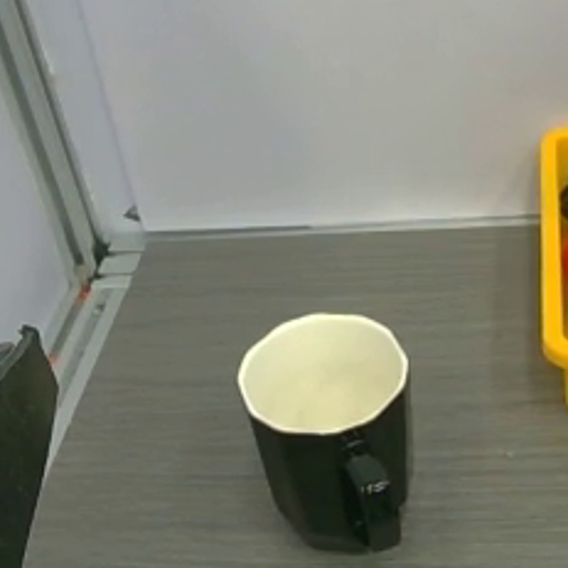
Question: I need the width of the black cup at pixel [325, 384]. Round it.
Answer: 0.07 metres

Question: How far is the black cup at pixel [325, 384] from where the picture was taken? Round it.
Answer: 0.51 metres

